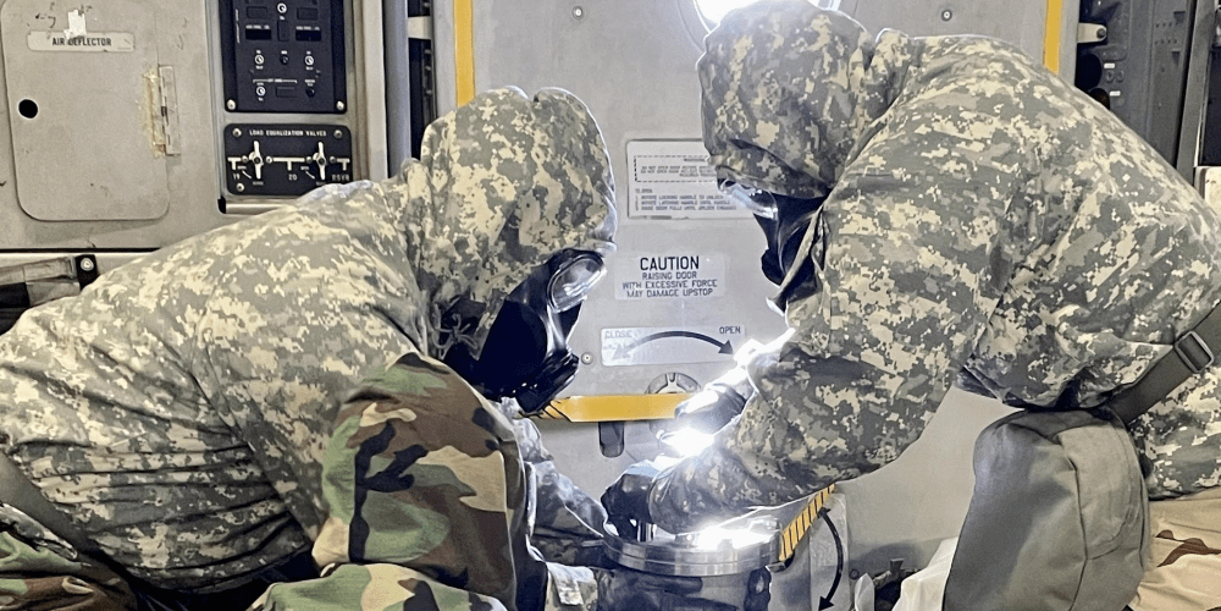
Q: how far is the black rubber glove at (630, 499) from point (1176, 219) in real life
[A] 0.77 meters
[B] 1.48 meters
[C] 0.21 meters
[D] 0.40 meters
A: A
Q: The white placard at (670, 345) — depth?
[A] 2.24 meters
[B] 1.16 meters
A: A
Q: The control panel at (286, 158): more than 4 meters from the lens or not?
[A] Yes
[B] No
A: B
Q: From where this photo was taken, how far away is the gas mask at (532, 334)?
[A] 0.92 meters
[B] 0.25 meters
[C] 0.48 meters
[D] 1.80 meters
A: D
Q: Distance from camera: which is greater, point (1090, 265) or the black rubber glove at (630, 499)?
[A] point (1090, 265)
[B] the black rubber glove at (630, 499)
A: B
